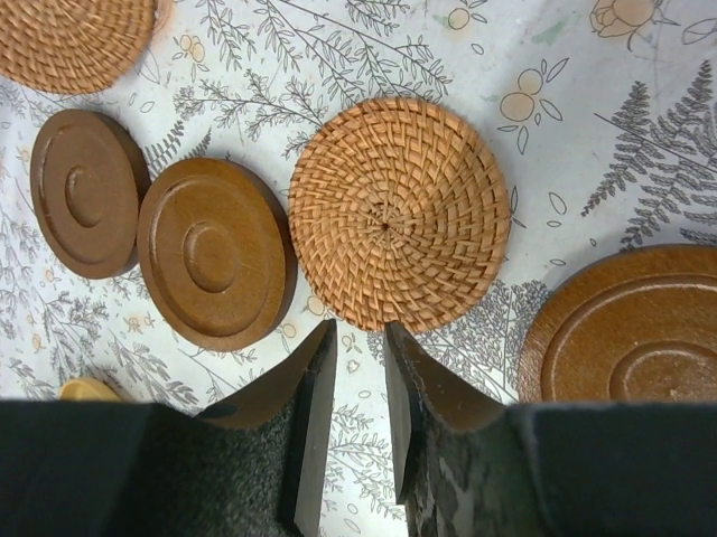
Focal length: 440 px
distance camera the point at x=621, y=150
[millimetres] Roughly 159 mm.
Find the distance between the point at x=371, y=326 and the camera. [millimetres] Roughly 212 mm.
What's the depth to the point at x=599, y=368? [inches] Roughly 6.6 in.
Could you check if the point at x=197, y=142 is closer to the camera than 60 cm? Yes.
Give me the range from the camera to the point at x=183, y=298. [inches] Roughly 10.2 in.
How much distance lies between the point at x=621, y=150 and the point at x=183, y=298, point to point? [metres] Roughly 0.233 m.
